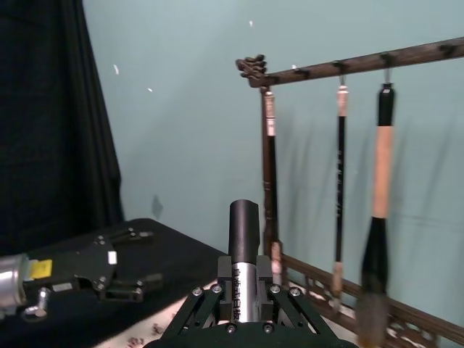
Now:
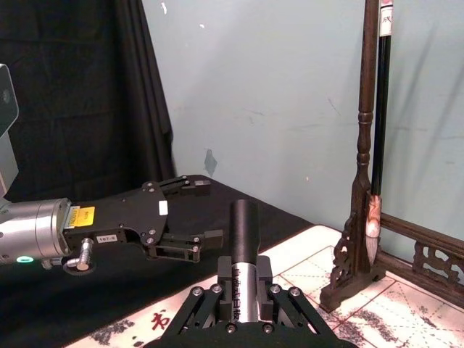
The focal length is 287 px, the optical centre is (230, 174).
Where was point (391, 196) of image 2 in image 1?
[297, 239]
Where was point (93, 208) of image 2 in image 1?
[50, 261]
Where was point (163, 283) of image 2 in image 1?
[110, 325]
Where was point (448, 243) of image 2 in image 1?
[323, 276]
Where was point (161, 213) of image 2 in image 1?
[110, 262]
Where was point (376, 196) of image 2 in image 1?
[276, 242]
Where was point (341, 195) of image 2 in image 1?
hidden
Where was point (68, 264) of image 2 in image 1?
[27, 312]
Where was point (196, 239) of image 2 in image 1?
[139, 283]
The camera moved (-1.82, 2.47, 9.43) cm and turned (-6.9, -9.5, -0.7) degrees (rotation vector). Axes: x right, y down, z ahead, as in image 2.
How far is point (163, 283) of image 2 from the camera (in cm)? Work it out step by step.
Same point in image 1: (110, 325)
Lens distortion: small
Corrected for the turn = (110, 325) rotated by (6.9, 9.5, 0.7) degrees = (166, 276)
Parallax in y = 276 - 283 = -7 px, too small to triangulate
Depth ≈ 38.7 cm
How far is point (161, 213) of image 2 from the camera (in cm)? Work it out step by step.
Same point in image 1: (110, 262)
Lens distortion: small
Corrected for the turn = (110, 262) rotated by (6.9, 9.5, 0.7) degrees = (164, 221)
Parallax in y = 221 - 213 = 8 px, too small to triangulate
Depth ≈ 29.1 cm
